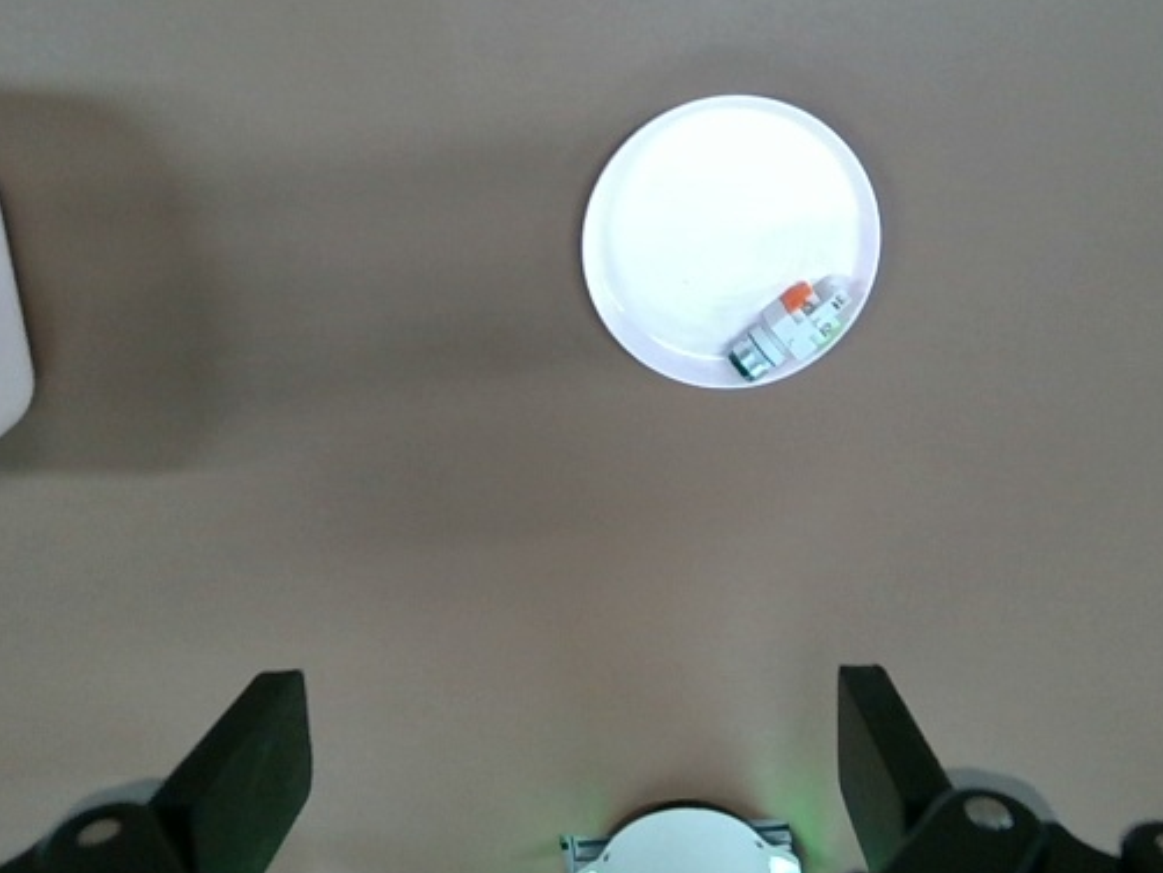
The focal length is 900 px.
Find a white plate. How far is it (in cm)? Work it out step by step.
Position in the image: (732, 200)
Endpoints: (600, 315), (855, 158)
Size in the image = sqrt((855 - 600)^2 + (315 - 158)^2) = 299 px
Actual size ≈ 18.5 cm
Depth = focal length * actual size / size in the image = 900 * 18.5 / 299 = 55.7 cm
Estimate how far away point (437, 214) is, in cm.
56.6
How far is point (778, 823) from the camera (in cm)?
73.4
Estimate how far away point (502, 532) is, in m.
0.64
